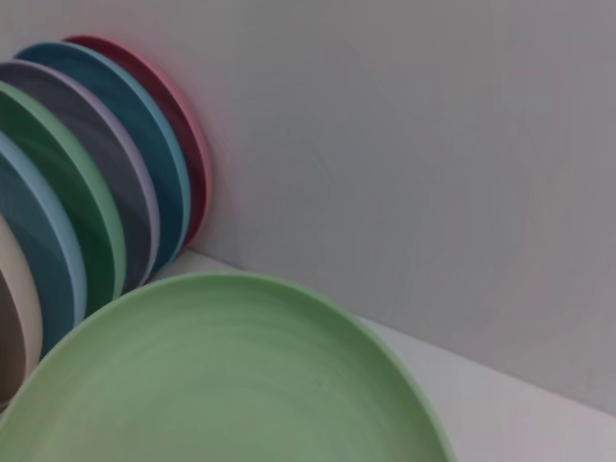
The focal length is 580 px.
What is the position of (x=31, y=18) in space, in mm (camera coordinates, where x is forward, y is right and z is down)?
(467, -225, -170)

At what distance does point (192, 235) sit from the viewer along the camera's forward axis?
47.9 centimetres

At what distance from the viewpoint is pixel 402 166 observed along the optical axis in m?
0.391

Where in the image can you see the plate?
(221, 374)

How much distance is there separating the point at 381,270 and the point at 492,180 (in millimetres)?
116

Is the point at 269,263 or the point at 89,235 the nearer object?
the point at 89,235

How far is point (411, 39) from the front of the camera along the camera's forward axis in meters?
0.346

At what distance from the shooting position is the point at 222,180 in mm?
469

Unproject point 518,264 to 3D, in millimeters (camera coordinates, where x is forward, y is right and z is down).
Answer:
(392, 136, 21)

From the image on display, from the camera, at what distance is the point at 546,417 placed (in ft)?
1.375

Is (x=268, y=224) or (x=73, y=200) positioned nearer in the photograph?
(x=73, y=200)

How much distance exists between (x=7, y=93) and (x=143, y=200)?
0.333 feet

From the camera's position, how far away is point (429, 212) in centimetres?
40.0

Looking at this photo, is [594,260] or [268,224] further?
[268,224]

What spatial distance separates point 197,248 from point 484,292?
0.847ft

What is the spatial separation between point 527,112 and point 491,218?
0.247 ft

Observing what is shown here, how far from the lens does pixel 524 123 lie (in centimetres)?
34.3

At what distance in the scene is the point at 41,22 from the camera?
18.27 inches
